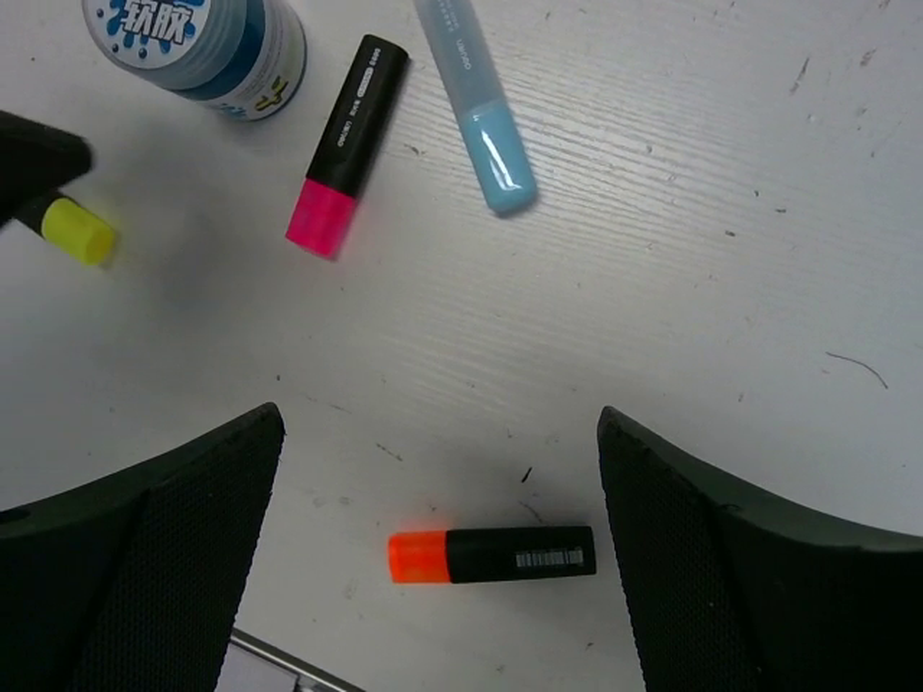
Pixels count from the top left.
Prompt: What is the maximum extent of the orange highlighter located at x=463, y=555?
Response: 10.4 centimetres.

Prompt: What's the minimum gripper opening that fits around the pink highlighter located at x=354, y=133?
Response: 2.6 centimetres.

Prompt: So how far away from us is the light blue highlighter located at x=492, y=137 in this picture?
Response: 25.1 centimetres.

